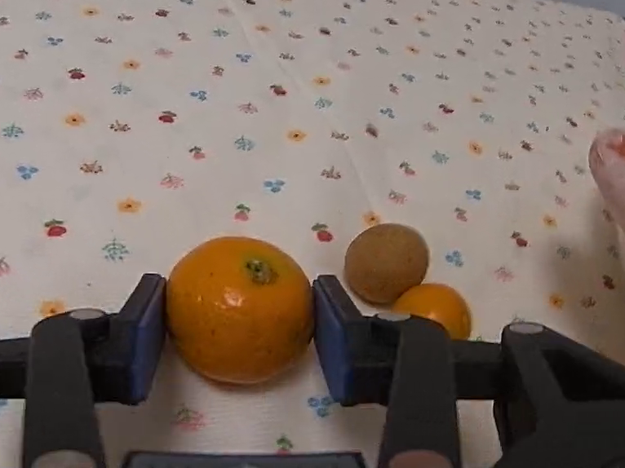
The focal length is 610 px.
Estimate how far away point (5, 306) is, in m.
0.161
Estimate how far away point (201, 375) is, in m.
0.159
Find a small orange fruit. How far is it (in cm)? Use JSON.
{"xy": [237, 298], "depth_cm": 14.0}
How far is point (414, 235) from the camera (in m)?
0.187
